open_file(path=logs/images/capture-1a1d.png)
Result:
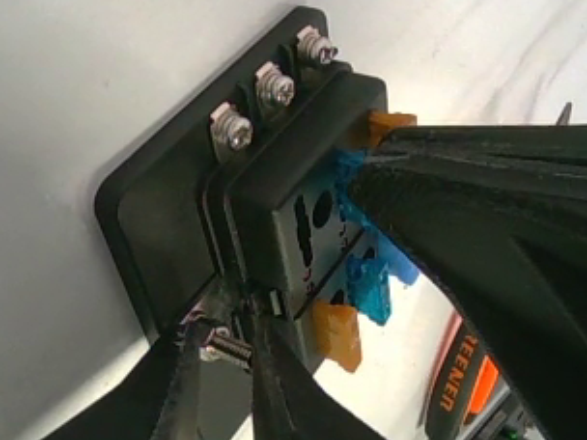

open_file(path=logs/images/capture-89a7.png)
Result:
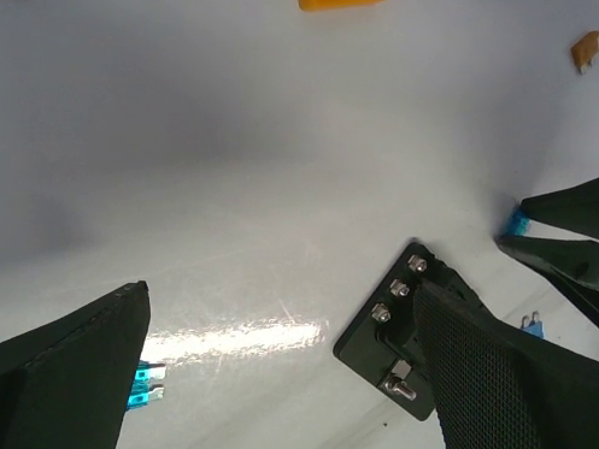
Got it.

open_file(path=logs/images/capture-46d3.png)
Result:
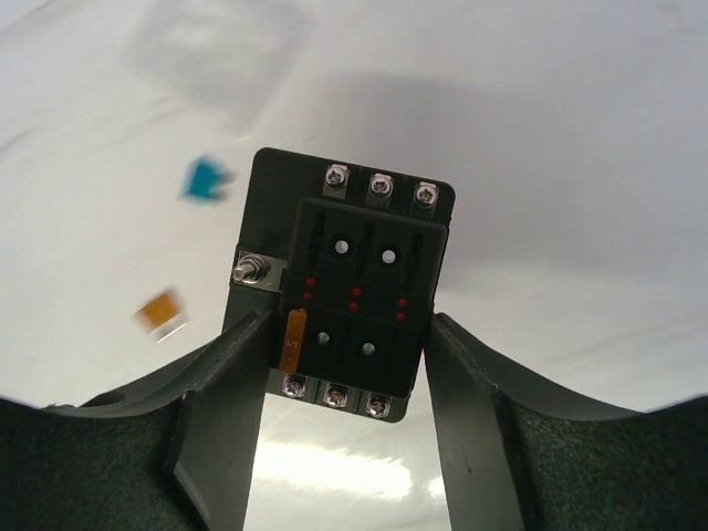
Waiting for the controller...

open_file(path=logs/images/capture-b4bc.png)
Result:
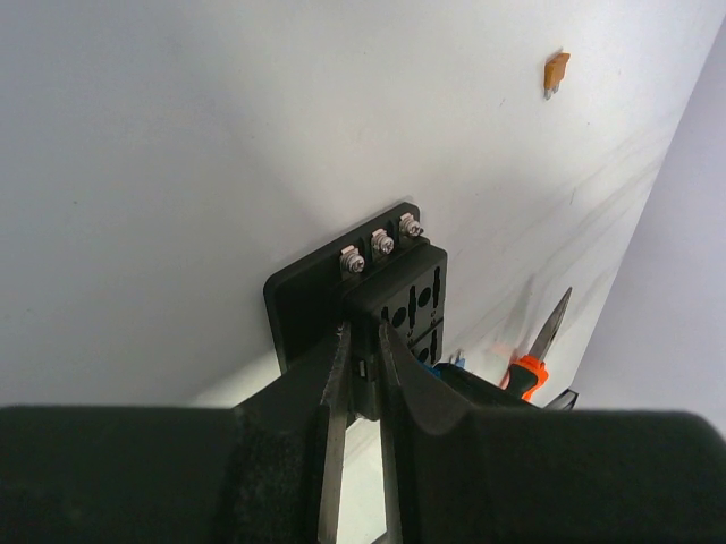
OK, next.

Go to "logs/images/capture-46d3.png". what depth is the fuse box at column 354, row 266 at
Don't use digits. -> thirteen centimetres
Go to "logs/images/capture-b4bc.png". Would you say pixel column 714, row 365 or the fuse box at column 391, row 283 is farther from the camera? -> pixel column 714, row 365
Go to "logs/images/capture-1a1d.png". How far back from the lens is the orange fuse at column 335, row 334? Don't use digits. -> seventeen centimetres
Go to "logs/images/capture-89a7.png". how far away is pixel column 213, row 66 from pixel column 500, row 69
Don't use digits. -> fifteen centimetres
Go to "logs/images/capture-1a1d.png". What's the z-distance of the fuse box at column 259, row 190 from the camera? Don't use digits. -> fourteen centimetres
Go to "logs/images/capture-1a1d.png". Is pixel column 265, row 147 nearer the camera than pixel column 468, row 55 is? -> yes
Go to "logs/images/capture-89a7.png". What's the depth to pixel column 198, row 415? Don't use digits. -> twenty centimetres
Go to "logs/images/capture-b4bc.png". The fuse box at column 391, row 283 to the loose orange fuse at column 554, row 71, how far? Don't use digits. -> fifteen centimetres
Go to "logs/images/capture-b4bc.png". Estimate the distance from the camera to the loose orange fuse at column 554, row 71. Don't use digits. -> twenty-two centimetres
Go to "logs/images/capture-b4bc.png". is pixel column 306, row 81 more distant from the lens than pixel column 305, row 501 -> yes
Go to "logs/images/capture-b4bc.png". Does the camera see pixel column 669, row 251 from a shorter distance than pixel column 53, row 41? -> no
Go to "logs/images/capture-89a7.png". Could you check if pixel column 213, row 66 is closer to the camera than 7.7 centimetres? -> no
